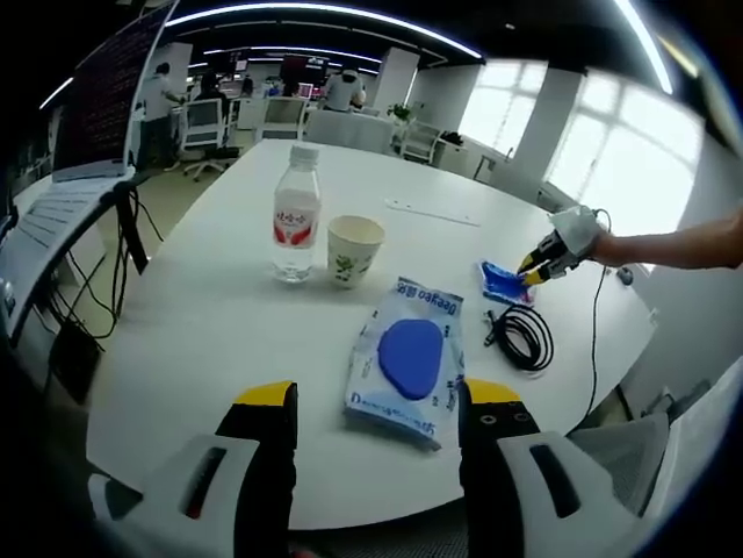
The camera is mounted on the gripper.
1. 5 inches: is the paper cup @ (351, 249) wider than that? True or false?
false
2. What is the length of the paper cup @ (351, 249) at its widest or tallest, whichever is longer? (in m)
0.096 metres
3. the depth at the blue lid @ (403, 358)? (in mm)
257 millimetres
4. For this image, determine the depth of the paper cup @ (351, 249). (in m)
0.286 metres
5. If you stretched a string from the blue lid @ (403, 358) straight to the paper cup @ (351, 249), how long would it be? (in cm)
13.8 centimetres
